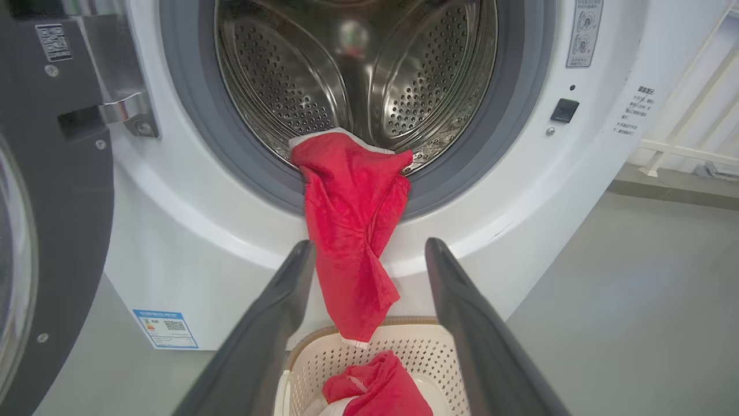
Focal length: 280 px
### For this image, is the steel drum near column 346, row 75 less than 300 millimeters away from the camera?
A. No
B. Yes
A

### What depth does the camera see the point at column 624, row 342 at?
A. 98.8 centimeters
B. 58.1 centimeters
B

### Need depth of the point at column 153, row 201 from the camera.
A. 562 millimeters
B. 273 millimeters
B

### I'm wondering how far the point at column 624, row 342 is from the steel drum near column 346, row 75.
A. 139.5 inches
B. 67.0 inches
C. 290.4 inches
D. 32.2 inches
D

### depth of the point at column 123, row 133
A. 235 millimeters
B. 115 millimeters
A

